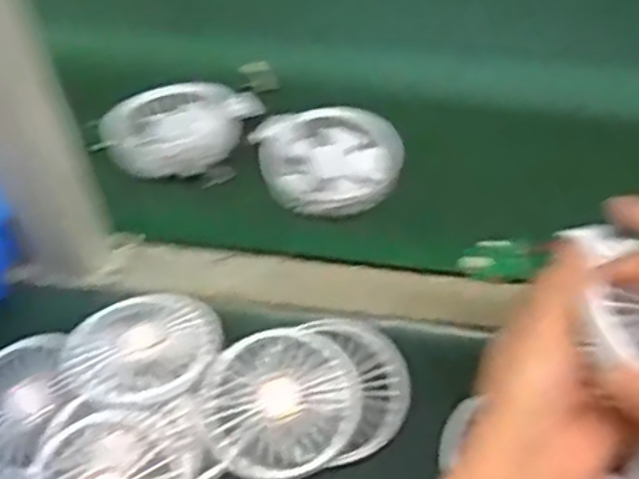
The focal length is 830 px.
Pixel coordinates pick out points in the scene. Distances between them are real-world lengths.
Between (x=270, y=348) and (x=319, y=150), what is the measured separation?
6.76 inches

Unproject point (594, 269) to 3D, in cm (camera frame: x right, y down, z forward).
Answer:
(13.5, 1.3, 40.9)

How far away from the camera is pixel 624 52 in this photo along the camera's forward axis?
0.790 m

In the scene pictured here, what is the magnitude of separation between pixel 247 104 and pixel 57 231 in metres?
0.174

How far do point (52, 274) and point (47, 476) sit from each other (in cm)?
14.2

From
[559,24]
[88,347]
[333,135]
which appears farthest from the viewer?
[559,24]

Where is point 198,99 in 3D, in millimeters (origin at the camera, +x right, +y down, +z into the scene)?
(-93, -110, 625)

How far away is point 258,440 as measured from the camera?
485mm

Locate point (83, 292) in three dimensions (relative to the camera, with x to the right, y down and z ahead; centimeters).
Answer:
(-16.0, 3.3, 56.9)

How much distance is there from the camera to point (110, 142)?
60.4cm

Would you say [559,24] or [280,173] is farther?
[559,24]

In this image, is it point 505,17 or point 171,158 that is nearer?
point 171,158

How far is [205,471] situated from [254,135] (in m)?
0.254

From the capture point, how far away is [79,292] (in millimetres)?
570

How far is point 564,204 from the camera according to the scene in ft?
2.152

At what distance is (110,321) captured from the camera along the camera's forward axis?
0.527 m

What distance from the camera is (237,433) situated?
48.8cm

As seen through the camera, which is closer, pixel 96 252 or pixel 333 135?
pixel 96 252

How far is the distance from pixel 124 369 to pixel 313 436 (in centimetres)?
11.9

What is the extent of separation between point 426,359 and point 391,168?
0.151m

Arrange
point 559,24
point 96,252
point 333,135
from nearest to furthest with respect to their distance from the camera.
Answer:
point 96,252 → point 333,135 → point 559,24

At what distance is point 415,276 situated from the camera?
557mm

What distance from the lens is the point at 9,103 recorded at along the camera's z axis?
44.0 cm
